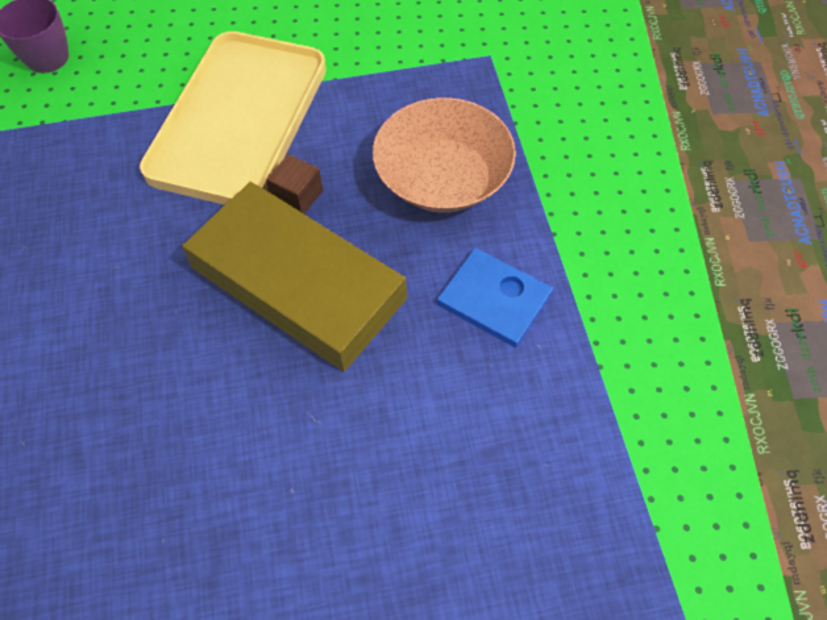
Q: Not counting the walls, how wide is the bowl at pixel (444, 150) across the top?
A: 10.6 centimeters
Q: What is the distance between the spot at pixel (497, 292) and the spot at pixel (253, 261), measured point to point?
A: 17.7 centimeters
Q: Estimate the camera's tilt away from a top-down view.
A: 30 deg
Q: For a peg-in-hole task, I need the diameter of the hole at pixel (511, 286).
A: 1.8 centimeters
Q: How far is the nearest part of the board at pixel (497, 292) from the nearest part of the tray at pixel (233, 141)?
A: 16.8 centimeters
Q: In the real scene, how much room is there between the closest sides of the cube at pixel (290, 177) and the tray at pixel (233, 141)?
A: 0.8 centimeters
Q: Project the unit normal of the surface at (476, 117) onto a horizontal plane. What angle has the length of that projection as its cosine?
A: 29 deg
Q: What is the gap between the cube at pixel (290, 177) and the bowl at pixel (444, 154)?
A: 4.3 centimeters
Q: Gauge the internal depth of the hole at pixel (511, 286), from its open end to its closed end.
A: 0.7 centimeters
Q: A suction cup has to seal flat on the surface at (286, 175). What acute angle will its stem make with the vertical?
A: 0 deg
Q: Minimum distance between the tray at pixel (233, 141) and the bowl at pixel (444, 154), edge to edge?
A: 8.2 centimeters
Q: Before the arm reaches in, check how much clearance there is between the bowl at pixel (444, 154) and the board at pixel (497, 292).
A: 3.0 centimeters
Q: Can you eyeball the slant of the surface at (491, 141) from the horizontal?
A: 58 deg
